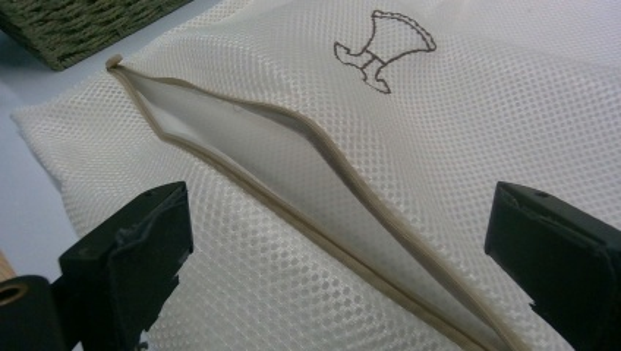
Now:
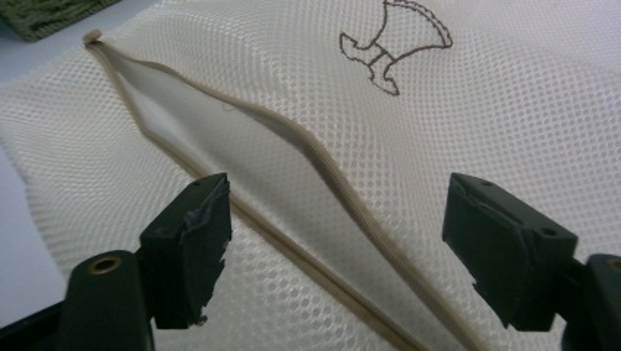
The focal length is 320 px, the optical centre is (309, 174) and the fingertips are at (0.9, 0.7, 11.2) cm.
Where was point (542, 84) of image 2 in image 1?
[528, 79]
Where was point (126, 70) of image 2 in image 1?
[145, 89]
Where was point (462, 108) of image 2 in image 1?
[449, 103]
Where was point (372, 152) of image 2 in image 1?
[367, 136]
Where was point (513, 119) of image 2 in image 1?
[504, 111]
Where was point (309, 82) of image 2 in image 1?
[309, 81]
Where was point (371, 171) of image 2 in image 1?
[366, 152]
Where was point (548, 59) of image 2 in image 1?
[531, 57]
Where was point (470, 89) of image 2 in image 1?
[456, 86]
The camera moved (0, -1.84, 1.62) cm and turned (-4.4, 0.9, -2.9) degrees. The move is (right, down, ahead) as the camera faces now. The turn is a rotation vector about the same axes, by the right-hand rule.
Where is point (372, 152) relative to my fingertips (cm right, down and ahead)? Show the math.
Match in image 1: (367, 136)
Lens distortion: small
Corrected for the turn = (367, 136) rotated by (4.4, -0.9, 2.9) degrees = (365, 114)
Shift in y = 114 - 152 = -38 px
Pixels from centre = 114 - 174 = -60 px
Depth = (focal length × move down - pixels from centre × move ahead) / shift = (320 × (-1.84) - (-60) × 1.62) / (-38) = (-588.8 - (-97.2)) / (-38) = -491.6 / (-38) = 12.9 cm
Right of the camera = (x - centre x) × depth / focal length = (372 - 309) × 12.9 / 320 = 2.5 cm
Down from the camera = (y - centre y) × depth / focal length = (152 - 174) × 12.9 / 320 = -0.9 cm
From the fingertips = (right, down, depth) - fingertips = (2.5, -0.9, 12.9) - (0.9, 0.7, 11.2) = (1.6, -1.6, 1.7) cm
Between the fingers? no
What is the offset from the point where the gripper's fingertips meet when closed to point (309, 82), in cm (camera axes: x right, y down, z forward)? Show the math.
Match in image 1: (309, 81)
Lens distortion: small
Corrected for the turn = (309, 81) rotated by (4.4, -0.9, 2.9) degrees = (309, 54)
Shift in y = 54 - 82 = -28 px
Pixels from centre = 54 - 174 = -120 px
Depth = (focal length × move down - pixels from centre × move ahead) / shift = (320 × (-1.84) - (-120) × 1.62) / (-28) = (-588.8 - (-194.4)) / (-28) = -394.4 / (-28) = 14.1 cm
Right of the camera = (x - centre x) × depth / focal length = (309 - 309) × 14.1 / 320 = 0.0 cm
Down from the camera = (y - centre y) × depth / focal length = (82 - 174) × 14.1 / 320 = -4.1 cm
From the fingertips = (right, down, depth) - fingertips = (0.0, -4.1, 14.1) - (0.9, 0.7, 11.2) = (-0.9, -4.8, 2.9) cm
Between the fingers? no
